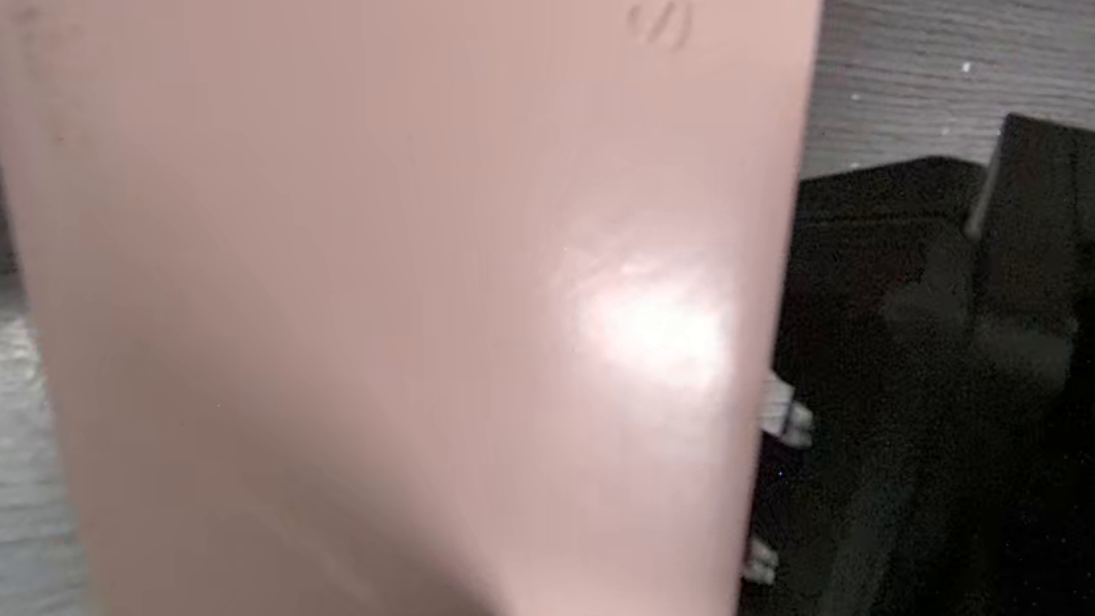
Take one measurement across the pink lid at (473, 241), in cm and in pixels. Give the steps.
Real size ≈ 6.7 cm
Edge pixels: (15, 241), (787, 241)
Size in the image = 787 - 15 = 772 px
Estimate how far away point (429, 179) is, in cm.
7.3
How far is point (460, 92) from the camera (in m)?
0.071
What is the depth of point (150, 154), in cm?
7.2
